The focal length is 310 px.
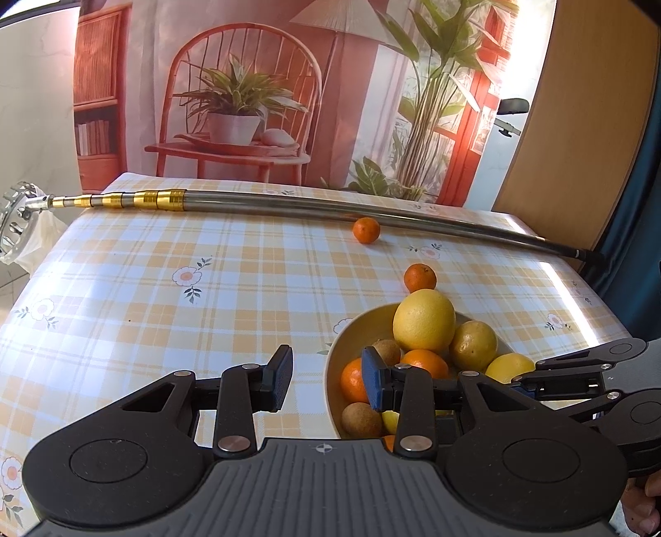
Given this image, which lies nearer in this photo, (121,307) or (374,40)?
(121,307)

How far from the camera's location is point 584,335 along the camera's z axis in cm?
33.8

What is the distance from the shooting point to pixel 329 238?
1.323ft

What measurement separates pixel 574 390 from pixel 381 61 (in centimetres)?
78.5

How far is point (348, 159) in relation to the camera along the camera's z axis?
80.5 cm

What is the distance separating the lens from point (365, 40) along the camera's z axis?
58.6cm

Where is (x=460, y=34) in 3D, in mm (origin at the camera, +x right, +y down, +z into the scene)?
(357, -644, 563)

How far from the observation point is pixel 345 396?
20.3 centimetres

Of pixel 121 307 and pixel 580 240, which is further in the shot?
pixel 580 240

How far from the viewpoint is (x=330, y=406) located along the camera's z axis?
18.7 cm

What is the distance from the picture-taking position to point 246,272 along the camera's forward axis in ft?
1.050

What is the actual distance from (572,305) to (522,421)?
49.4cm

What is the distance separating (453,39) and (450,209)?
487 mm

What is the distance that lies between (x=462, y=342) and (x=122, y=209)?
46.1 cm

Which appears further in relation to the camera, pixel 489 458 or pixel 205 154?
pixel 205 154

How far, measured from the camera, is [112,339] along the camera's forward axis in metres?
0.217

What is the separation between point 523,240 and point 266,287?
0.488 m

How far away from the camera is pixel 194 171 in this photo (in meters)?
0.775

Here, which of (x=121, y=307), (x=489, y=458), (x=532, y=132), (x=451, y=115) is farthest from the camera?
(x=451, y=115)

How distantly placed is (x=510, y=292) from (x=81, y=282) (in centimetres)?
54.2

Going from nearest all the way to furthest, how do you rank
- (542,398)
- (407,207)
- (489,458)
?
(489,458) → (542,398) → (407,207)

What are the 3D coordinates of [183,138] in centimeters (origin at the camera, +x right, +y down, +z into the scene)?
(-38.1, -37.8, 70.9)

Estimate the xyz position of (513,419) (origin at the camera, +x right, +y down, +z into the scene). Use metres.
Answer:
(0.047, 0.035, 0.061)
